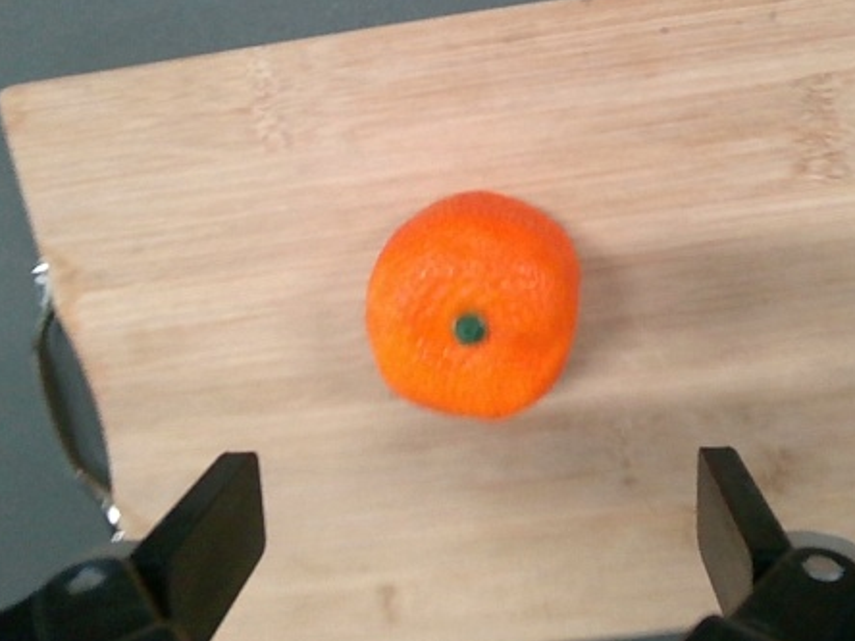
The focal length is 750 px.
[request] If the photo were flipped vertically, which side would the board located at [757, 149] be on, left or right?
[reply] right
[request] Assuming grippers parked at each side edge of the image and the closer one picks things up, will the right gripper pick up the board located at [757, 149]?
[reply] yes
